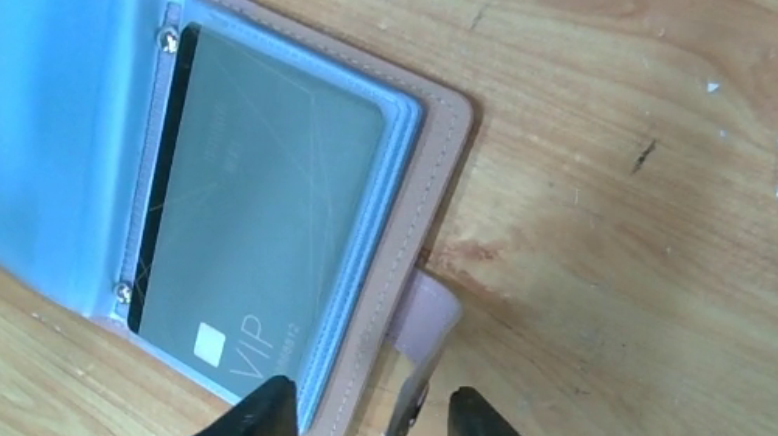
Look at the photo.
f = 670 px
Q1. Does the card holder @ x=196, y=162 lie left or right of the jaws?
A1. Left, that's it.

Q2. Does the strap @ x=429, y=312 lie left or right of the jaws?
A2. Right, that's it.

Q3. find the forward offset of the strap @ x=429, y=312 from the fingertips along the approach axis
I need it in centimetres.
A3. Roughly 2.3 centimetres.

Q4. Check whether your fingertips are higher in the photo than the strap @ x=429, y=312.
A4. No.

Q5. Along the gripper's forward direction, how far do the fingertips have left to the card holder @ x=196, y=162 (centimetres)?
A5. Around 5.1 centimetres forward.

